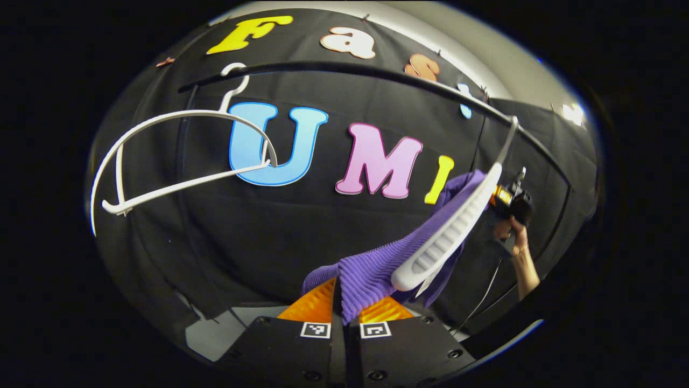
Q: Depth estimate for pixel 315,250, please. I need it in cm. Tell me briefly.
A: Close to 70.0 cm.
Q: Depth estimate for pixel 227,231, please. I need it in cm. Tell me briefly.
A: Close to 53.8 cm.
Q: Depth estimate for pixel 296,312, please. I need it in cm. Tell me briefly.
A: Close to 7.8 cm.
